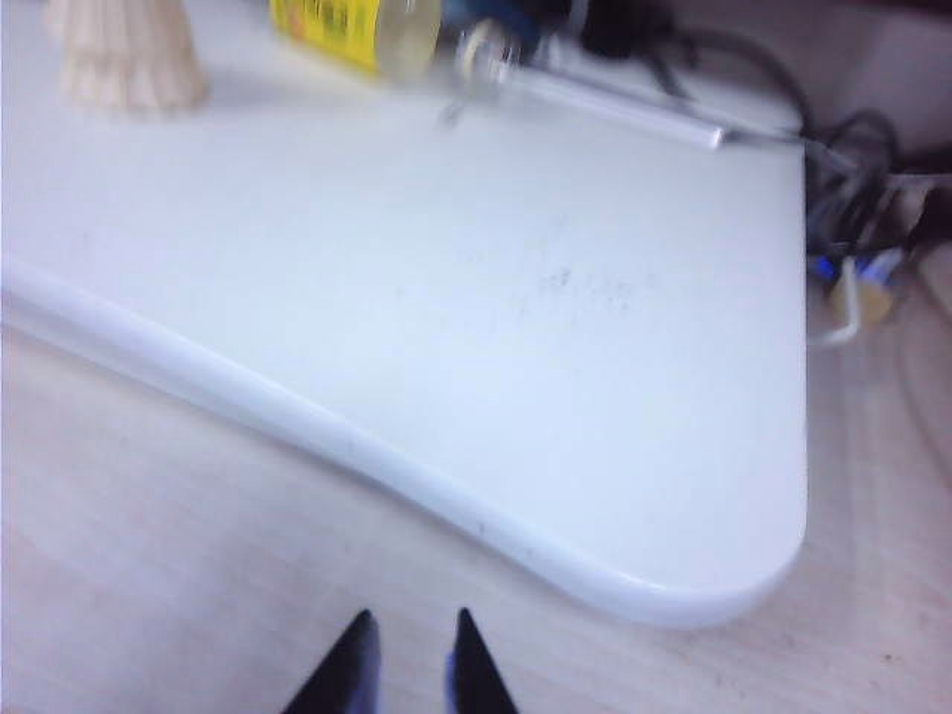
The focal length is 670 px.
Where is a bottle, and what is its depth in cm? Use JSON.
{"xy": [384, 36], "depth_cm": 37.6}
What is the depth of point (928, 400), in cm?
35.1
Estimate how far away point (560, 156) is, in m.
0.360
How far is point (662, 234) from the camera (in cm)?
31.4
